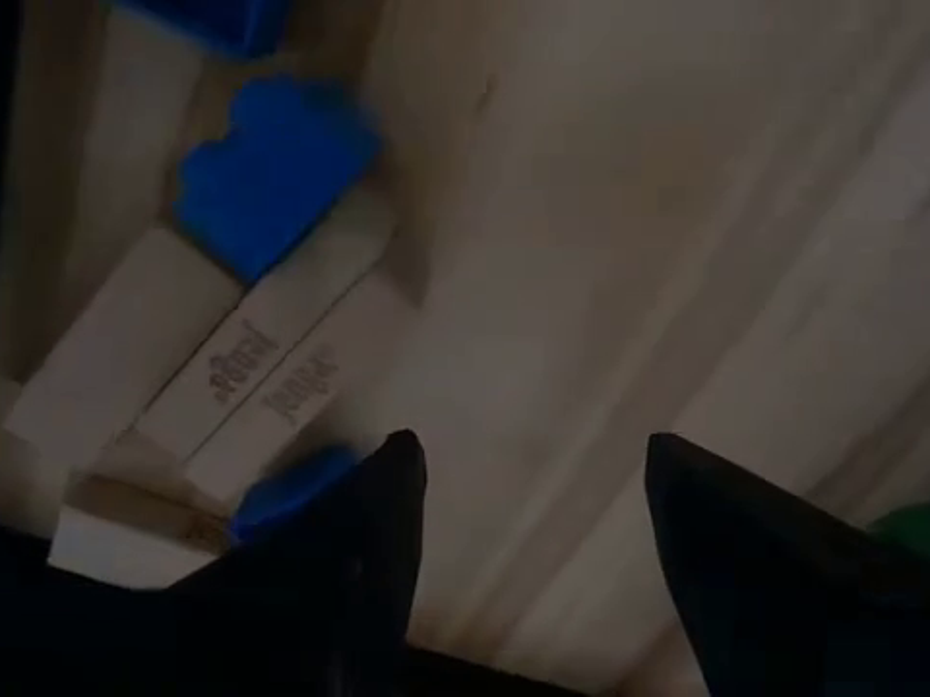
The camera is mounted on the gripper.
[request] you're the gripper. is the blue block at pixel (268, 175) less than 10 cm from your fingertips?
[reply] Yes
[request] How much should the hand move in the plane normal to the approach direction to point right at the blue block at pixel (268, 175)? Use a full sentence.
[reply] It's 5.1 cm left and 4.7 cm up in the gripper's frame.
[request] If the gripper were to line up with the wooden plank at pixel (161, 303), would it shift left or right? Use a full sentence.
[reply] Compared with the jaws, the wooden plank at pixel (161, 303) is off to the left.
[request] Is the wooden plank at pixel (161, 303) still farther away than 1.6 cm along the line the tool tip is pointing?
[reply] Yes
